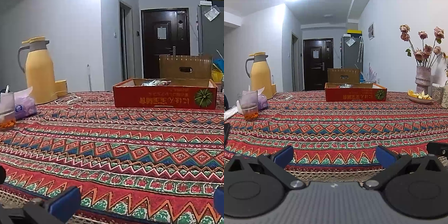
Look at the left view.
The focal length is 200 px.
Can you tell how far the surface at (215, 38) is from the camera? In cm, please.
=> ~279.5 cm
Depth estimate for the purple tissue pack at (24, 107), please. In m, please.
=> ~0.690 m
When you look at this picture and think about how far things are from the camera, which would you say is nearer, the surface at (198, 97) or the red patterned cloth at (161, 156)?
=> The red patterned cloth at (161, 156)
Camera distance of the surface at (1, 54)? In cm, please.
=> ~394.9 cm
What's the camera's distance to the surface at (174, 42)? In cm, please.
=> ~467.2 cm
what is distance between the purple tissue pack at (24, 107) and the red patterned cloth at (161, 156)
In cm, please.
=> ~54.9 cm
